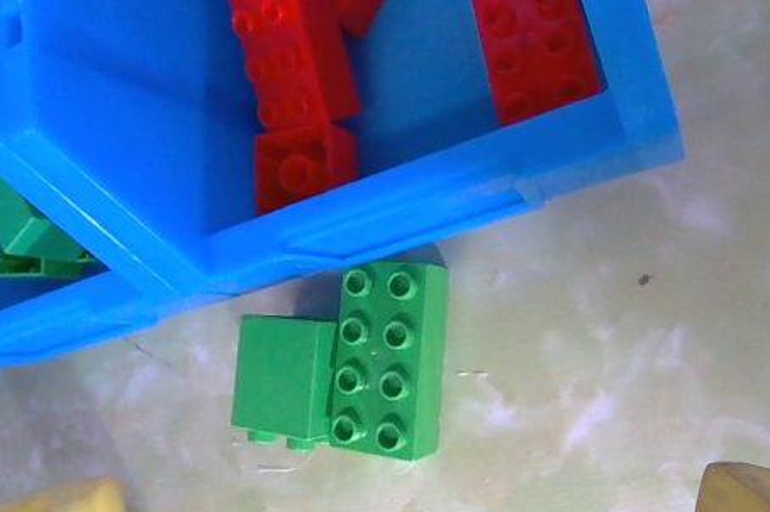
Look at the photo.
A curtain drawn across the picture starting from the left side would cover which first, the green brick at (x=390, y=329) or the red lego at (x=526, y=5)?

the green brick

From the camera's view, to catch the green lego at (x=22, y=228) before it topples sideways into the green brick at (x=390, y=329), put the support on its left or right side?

right

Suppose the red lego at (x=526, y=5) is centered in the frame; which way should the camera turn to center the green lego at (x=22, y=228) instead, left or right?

left

